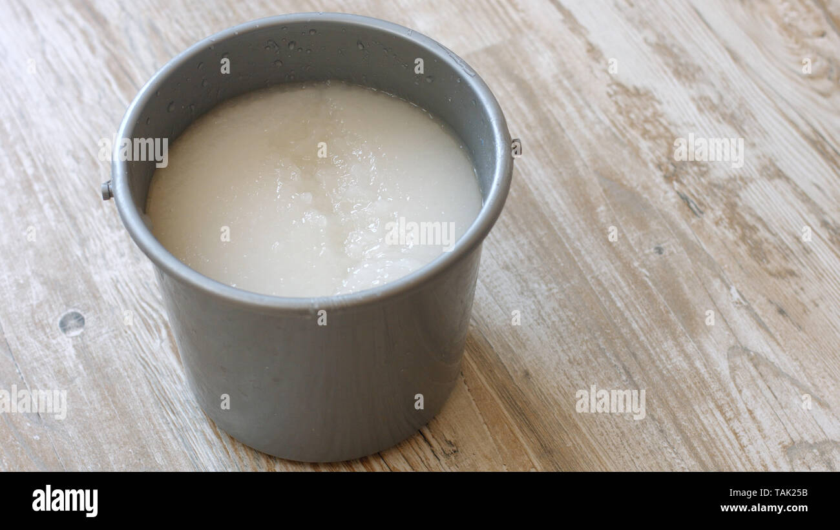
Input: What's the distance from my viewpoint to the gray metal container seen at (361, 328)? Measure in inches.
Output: ~23.3 in
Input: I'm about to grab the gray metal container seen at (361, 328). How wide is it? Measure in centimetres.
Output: ~20.5 cm
